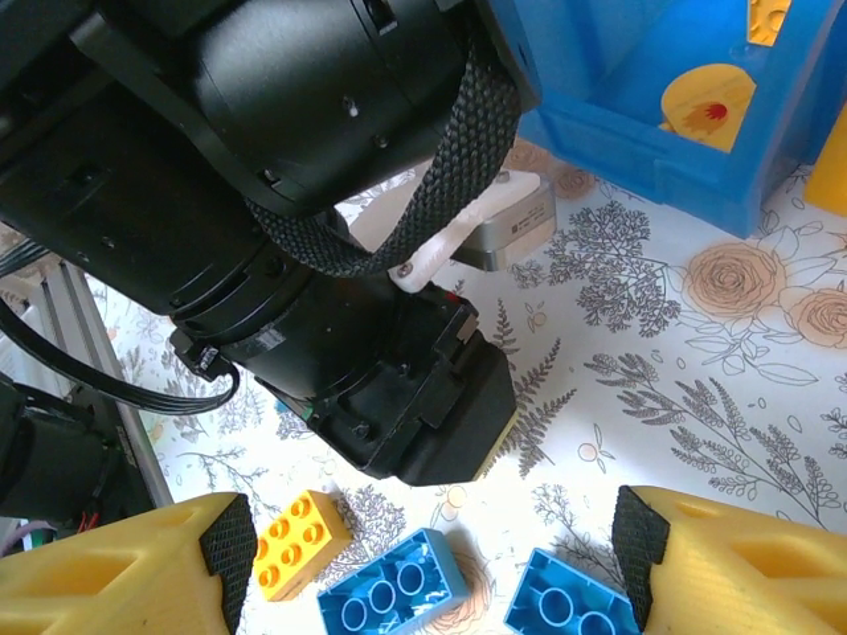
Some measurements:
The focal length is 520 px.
**Which sits closer to the frame's left border: the small blue lego @ (557, 601) or the orange lego @ (307, 536)?**
The orange lego.

**Looking from the camera, should the label 'the small blue lego @ (557, 601) is on the right of the orange lego @ (307, 536)' be rejected?**
No.

